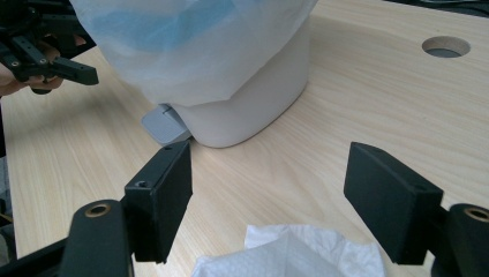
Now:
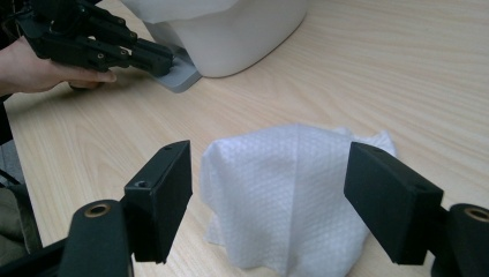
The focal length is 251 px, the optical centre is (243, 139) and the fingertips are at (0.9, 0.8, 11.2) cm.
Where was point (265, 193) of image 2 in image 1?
out of view
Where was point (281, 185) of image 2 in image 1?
out of view
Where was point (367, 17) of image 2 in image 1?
[366, 95]
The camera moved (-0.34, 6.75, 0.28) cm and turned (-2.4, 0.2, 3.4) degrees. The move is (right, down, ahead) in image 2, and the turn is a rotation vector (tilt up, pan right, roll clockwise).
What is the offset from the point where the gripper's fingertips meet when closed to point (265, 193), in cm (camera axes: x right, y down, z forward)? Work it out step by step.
Match in image 1: out of view, so can't triangulate
Depth by eye ≈ 14.5 cm
Right of the camera = (x − centre x) × depth ÷ focal length = (265 − 243) × 14.5 ÷ 251 = 1.3 cm
Down from the camera = (y − centre y) × depth ÷ focal length = (193 − 139) × 14.5 ÷ 251 = 3.1 cm
From the fingertips = (right, down, depth) − fingertips = (1.3, 3.1, 14.5) − (0.9, 0.8, 11.2) = (0.4, 2.3, 3.3) cm
Would the fingertips close on that exact spot? no
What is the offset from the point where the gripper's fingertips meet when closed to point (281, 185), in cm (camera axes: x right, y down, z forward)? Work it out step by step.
Match in image 1: out of view, so can't triangulate
Depth by eye ≈ 14.1 cm
Right of the camera = (x − centre x) × depth ÷ focal length = (281 − 243) × 14.1 ÷ 251 = 2.1 cm
Down from the camera = (y − centre y) × depth ÷ focal length = (185 − 139) × 14.1 ÷ 251 = 2.6 cm
From the fingertips = (right, down, depth) − fingertips = (2.1, 2.6, 14.1) − (0.9, 0.8, 11.2) = (1.2, 1.8, 2.9) cm
Would the fingertips close on that exact spot? no
